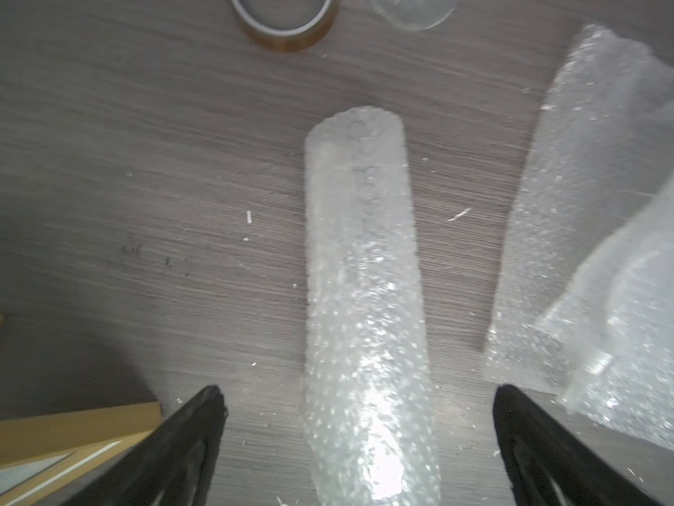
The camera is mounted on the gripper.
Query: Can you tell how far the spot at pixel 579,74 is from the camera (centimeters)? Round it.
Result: Roughly 25 cm
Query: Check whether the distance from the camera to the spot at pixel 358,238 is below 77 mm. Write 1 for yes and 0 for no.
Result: 0
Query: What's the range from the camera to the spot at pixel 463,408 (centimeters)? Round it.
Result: Roughly 26 cm
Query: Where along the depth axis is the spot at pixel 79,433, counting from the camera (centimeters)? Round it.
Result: Roughly 19 cm
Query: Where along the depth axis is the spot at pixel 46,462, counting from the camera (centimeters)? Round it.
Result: Roughly 18 cm
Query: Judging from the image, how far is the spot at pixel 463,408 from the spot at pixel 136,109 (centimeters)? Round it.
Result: Roughly 37 cm
